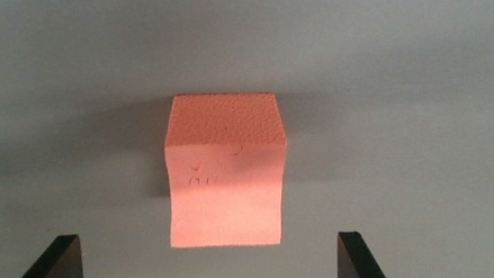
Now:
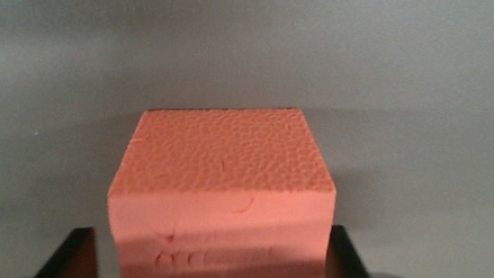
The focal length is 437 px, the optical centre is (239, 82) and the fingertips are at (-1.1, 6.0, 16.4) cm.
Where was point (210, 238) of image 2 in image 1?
[222, 166]
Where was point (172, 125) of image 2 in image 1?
[194, 105]
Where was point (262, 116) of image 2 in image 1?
[249, 99]
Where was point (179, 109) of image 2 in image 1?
[196, 94]
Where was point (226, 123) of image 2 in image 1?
[227, 104]
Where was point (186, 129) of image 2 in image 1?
[202, 108]
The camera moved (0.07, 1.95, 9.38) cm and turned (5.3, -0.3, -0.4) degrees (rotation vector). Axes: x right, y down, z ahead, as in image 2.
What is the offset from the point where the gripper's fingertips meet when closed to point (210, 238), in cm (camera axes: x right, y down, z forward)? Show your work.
In image 1: (222, 166)
Lens distortion: small
With the camera's turn undone = (222, 166) rotated by (-5.3, 0.3, 0.4) degrees = (223, 209)
Disparity in y = 209 - 238 = -29 px
Pixels from centre = 209 - 82 = 127 px
Depth = (focal length * move down - pixels from centre * move ahead) / disparity = (437 * 1.95 - 127 * 9.38) / (-29) = (852.15 - 1191.26) / (-29) = -339.11 / (-29) = 11.7 cm
Right of the camera = (x - centre x) * depth / focal length = (210 - 239) * 11.7 / 437 = -0.8 cm
Down from the camera = (y - centre y) * depth / focal length = (238 - 82) * 11.7 / 437 = 4.2 cm
Offset = (right, down, depth) - fingertips = (-0.8, 4.2, 11.7) - (-1.1, 6.0, 16.4) = (0.3, -1.8, -4.7) cm
Between the fingers? no
